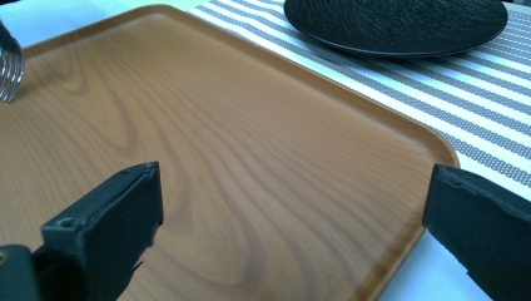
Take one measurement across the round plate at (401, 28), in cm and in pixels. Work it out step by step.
True size ≈ 17.5 cm
Opposite edges: (296, 28), (502, 28)
Size in the image = 502 - 296 = 206 px
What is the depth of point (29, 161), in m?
0.19
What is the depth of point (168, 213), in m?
0.15
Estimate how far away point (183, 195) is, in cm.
16.3
